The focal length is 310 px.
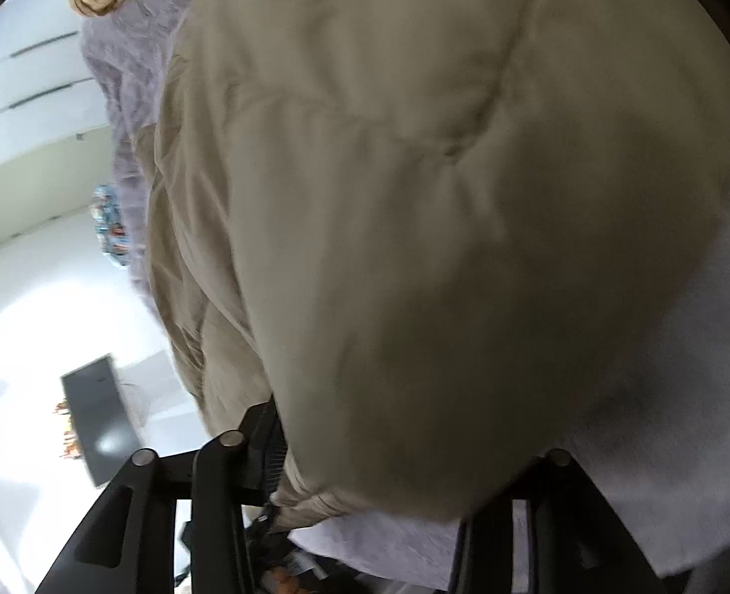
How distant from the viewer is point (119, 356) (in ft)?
4.651

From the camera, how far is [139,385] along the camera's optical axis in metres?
1.390

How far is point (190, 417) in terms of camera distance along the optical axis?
143.8cm

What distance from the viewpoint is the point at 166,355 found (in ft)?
5.206

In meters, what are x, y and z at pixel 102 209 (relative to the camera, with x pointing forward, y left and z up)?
(0.926, 1.127, 0.391)

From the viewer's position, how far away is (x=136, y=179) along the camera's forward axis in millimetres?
582

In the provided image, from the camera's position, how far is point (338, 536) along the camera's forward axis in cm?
32.1

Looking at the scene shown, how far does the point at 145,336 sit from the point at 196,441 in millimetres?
760

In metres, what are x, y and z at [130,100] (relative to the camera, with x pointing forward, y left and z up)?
(0.410, 0.495, 0.429)

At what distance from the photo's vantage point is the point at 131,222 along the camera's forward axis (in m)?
0.665

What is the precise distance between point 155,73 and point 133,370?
1696 millimetres

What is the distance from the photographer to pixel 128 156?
53.1cm

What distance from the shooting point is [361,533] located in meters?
0.272

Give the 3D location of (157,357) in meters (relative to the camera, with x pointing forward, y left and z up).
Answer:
(1.553, 1.273, -0.366)
